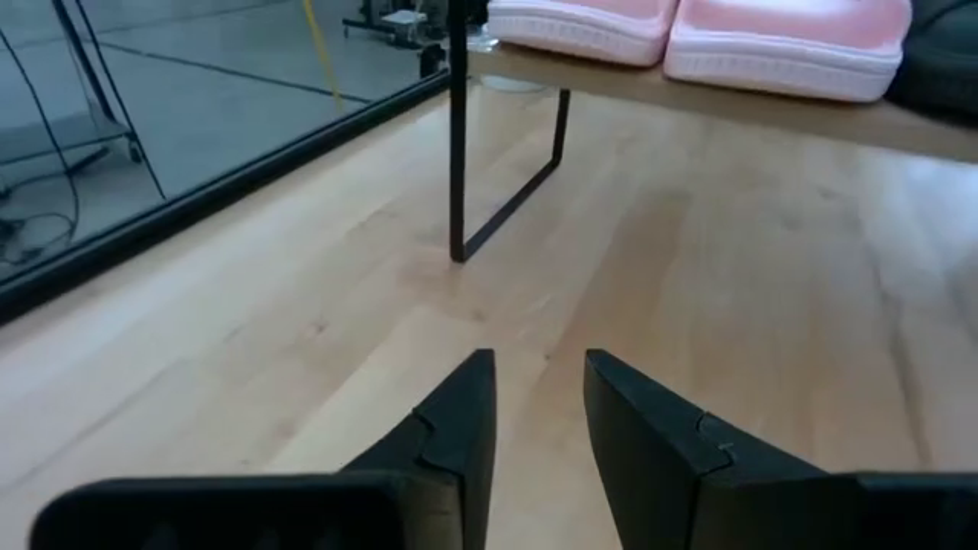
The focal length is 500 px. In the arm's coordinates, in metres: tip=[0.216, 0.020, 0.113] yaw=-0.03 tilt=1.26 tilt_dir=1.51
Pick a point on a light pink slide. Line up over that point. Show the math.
Light pink slide: at (813, 48)
Where the gripper would land: below the picture
Offset right in the picture: about 0.121 m
Offset up in the picture: about 0.145 m
Picture right, in the arm's axes = (cos(yaw), sin(yaw)) = (cos(-0.03), sin(-0.03)) = (1.000, -0.030)
Picture up, in the arm's axes = (-sin(yaw), cos(yaw)) = (0.030, 1.000)
Move = offset right * picture right + offset up * picture up = 0.121 * (1.000, -0.030) + 0.145 * (0.030, 1.000) = (0.125, 0.141) m
New position = tip + move = (0.216, 0.020) + (0.125, 0.141) = (0.341, 0.161) m
Length of the move = sqrt(0.125^2 + 0.141^2) = 0.188 m
Lined up before moving (within 0.02 m)? 0.188 >= 0.02, so no
